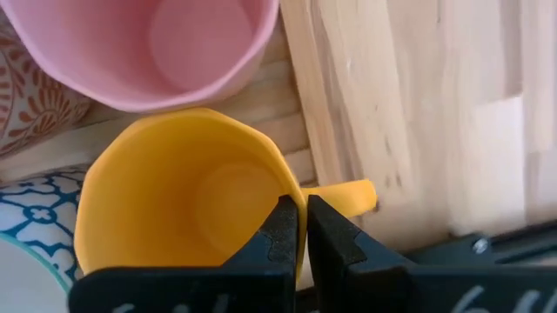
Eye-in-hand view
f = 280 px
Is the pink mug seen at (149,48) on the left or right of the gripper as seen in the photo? left
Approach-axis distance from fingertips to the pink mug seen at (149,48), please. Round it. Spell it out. four inches
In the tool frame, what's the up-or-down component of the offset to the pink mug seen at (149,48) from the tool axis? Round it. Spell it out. two inches up
